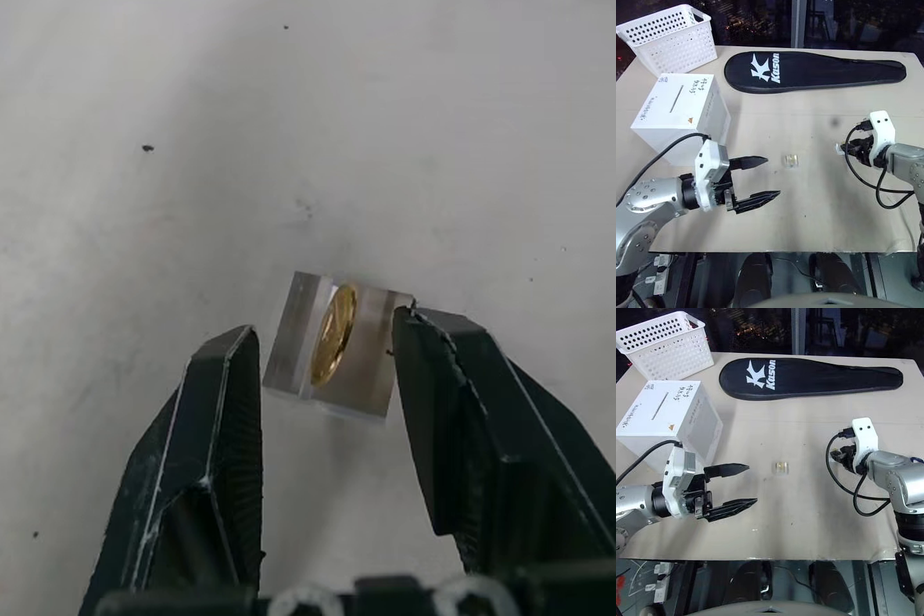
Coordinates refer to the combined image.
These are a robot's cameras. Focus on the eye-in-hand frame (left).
Tell me the distance from the camera to the spot at pixel (451, 379). In cm, please.
7.2 centimeters
The spot at pixel (266, 210) is how far from the camera (cm)?
16.5 centimeters
how far apart the spot at pixel (266, 210) and the spot at pixel (451, 379)
In cm, please.
10.6 centimeters
How far is the spot at pixel (212, 492) from me, looking through this camera (cm)?
6.2 centimeters
Let me know the depth of the spot at pixel (27, 411). In cm, please.
14.6 centimeters
farther from camera: the spot at pixel (292, 132) or the spot at pixel (103, 393)?
The spot at pixel (292, 132)
Depth of the spot at pixel (198, 310) from the viewer (cm)?
15.4 centimeters
